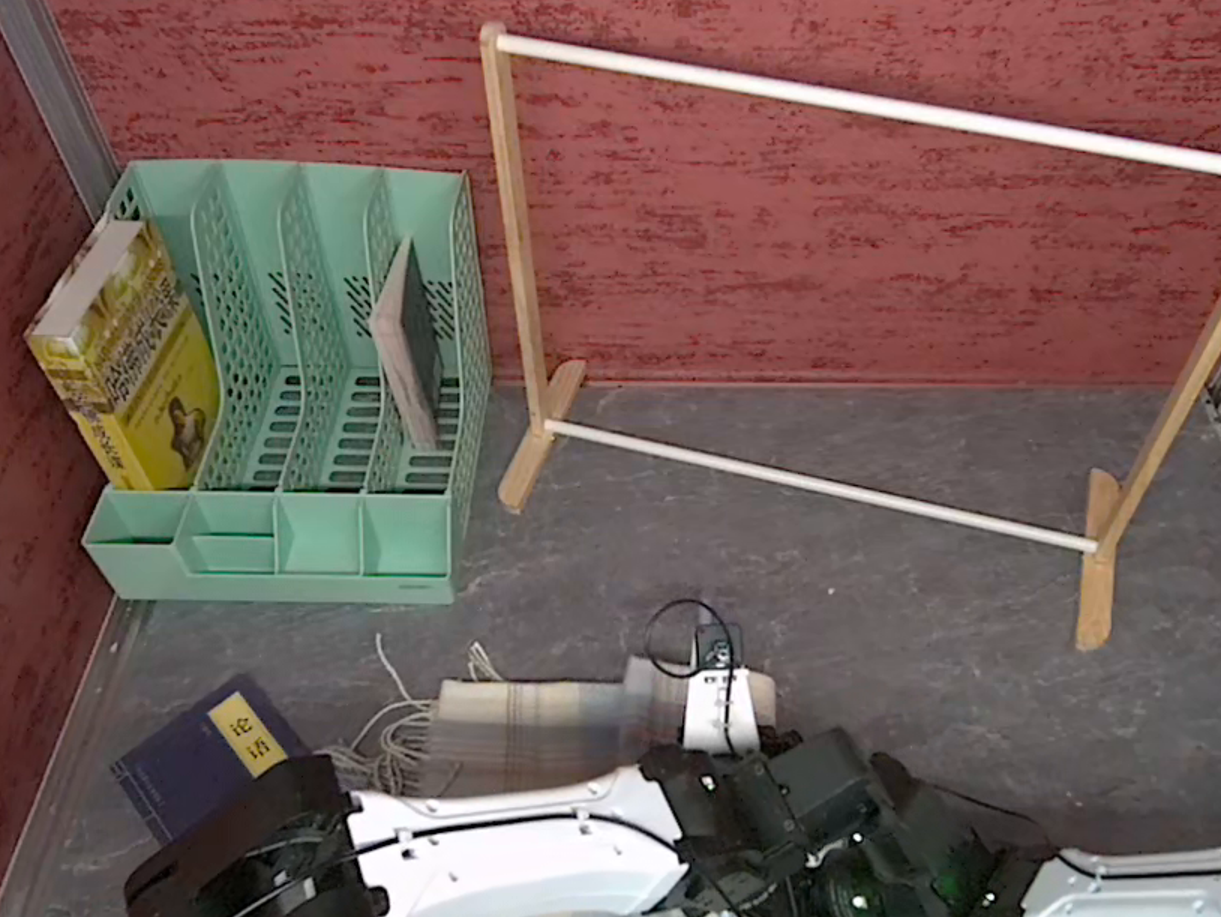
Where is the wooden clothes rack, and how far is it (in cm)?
(552, 386), 122.5 cm
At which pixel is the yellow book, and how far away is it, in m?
(120, 341), 0.957 m
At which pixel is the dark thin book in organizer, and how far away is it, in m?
(402, 327), 1.031 m
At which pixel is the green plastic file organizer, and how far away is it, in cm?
(296, 500), 104.6 cm
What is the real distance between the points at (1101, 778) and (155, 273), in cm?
96.4
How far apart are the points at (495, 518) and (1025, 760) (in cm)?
55.6
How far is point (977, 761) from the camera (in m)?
0.953
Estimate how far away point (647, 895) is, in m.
0.562
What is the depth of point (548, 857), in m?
0.516
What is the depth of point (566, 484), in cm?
115.5
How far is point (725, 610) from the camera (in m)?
1.040
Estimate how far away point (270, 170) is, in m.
1.056
